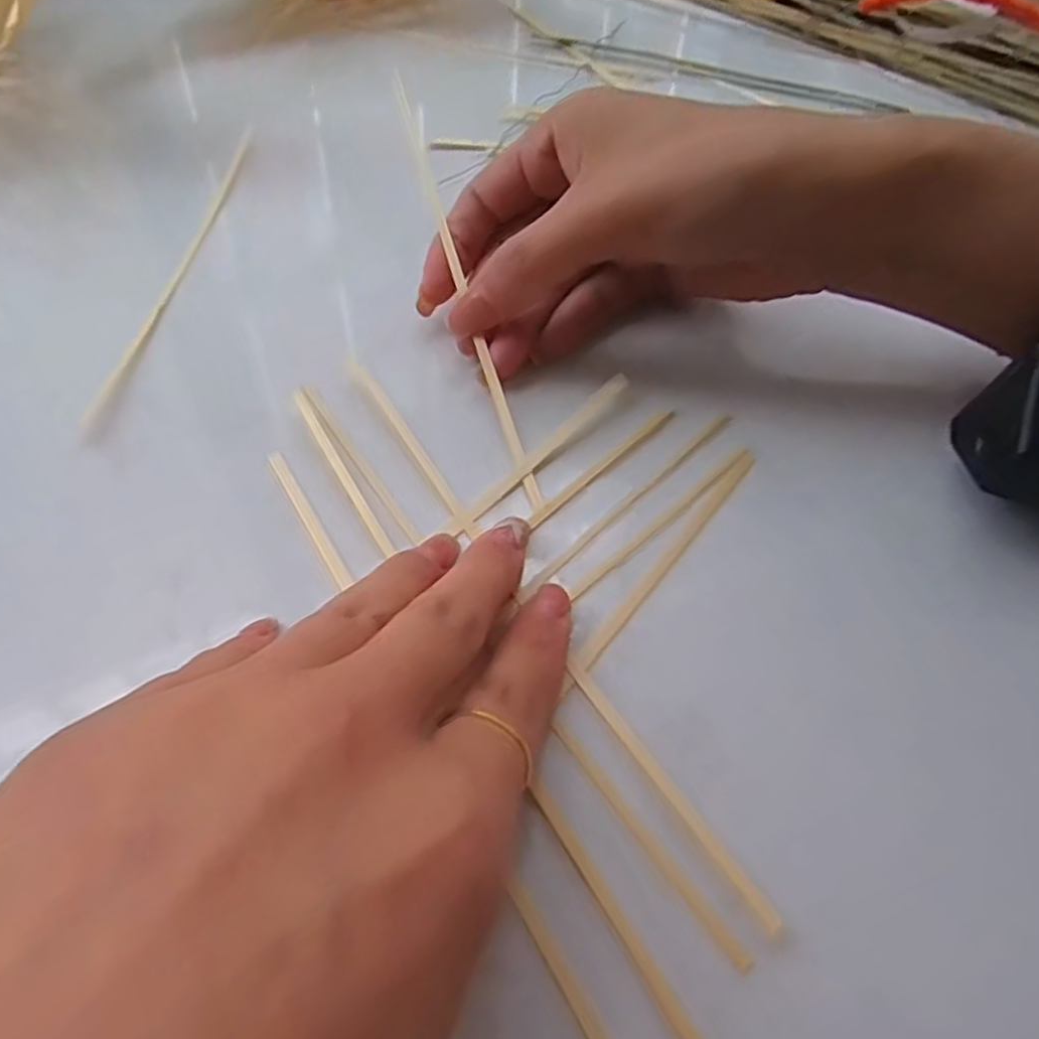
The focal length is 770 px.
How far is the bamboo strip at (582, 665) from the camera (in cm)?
18.3
